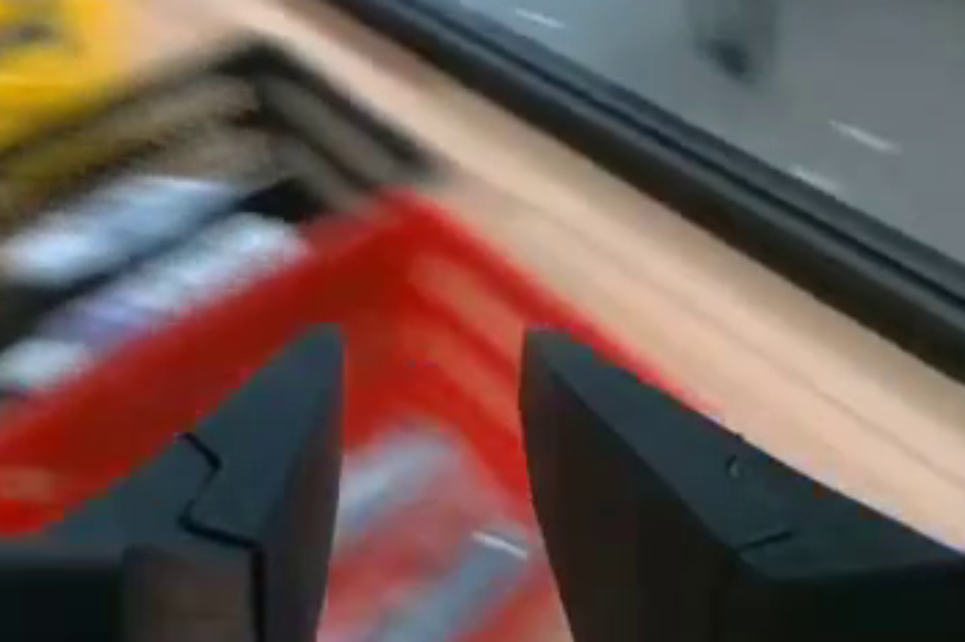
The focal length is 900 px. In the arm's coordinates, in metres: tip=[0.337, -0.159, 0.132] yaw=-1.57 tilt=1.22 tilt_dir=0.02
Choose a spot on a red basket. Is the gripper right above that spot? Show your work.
Red basket: at (401, 398)
Going straight down, the gripper lands: below the picture
Offset right in the picture ≈ -0.008 m
Offset up in the picture ≈ 0.101 m
Picture right, in the arm's axes = (cos(yaw), sin(yaw)) = (cos(-1.57), sin(-1.57)) = (0.001, -1.000)
Picture up, in the arm's axes = (-sin(yaw), cos(yaw)) = (1.000, 0.001)
Move = offset right · picture right + offset up · picture up = -0.008 · (0.001, -1.000) + 0.101 · (1.000, 0.001) = (0.101, 0.008) m
Goal = tip + move = (0.337, -0.159) + (0.101, 0.008) = (0.438, -0.151) m
Length of the move = √(0.101² + 0.008²) = 0.101 m
Lined up (within 0.02 m)? 0.101 ≥ 0.02, so no
